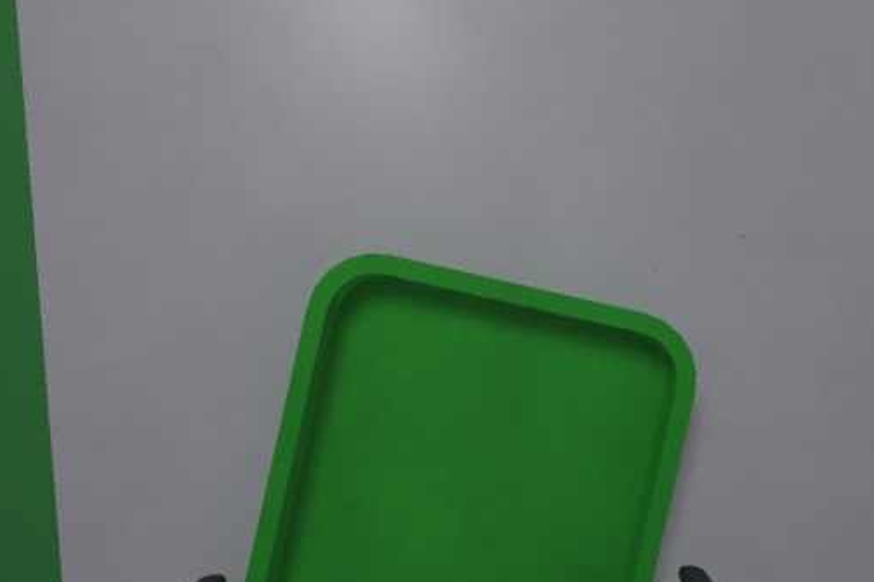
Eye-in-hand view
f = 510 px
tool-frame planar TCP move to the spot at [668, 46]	Right 3 inches; up 5 inches.
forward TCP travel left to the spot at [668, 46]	3 inches.
